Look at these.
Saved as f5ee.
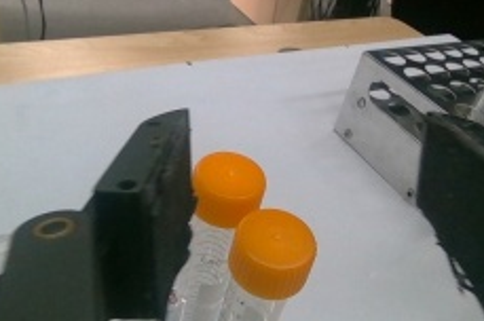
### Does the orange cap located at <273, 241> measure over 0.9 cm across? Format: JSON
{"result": true}

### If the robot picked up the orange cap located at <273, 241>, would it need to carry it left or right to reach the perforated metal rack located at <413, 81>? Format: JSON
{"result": "right"}

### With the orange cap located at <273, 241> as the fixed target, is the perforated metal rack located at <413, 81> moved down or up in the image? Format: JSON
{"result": "down"}

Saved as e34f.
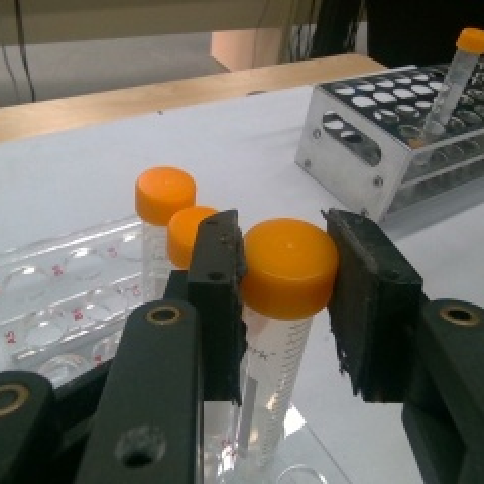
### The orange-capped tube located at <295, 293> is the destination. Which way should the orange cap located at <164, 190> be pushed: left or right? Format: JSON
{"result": "right"}

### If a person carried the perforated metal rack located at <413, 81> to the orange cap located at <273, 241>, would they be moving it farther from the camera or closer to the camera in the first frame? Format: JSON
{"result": "closer"}

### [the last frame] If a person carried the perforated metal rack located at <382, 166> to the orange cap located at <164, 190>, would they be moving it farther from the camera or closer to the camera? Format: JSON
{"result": "closer"}

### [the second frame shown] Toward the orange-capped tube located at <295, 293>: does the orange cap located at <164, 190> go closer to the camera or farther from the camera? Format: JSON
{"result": "closer"}

